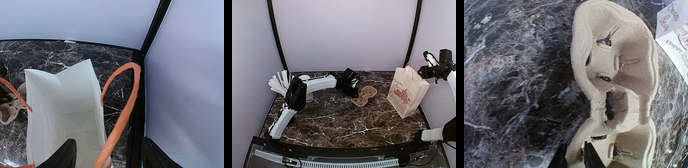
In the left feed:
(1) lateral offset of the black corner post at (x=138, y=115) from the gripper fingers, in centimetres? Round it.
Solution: 11 cm to the right
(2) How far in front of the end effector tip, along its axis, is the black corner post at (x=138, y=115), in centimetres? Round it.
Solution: 27 cm
